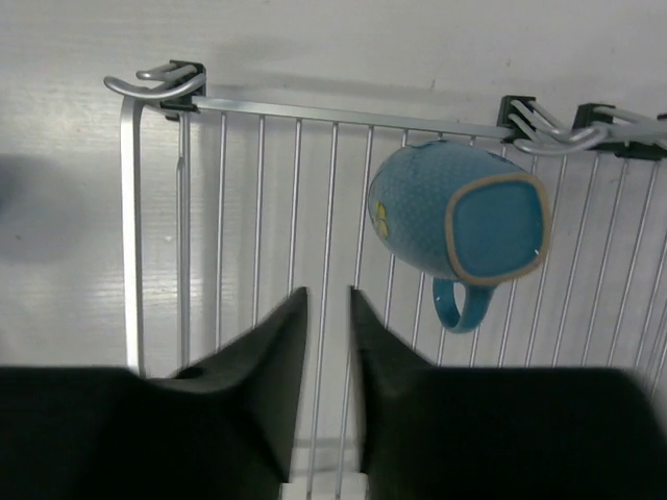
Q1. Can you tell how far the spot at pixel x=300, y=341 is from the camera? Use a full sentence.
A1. Relative to the camera, the spot at pixel x=300, y=341 sits at a depth of 13.0 cm.

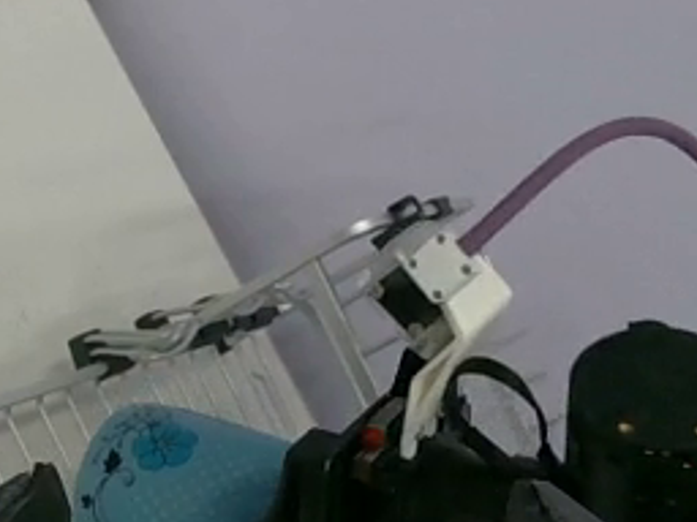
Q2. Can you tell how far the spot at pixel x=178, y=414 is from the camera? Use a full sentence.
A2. Relative to the camera, the spot at pixel x=178, y=414 sits at a depth of 46.0 cm.

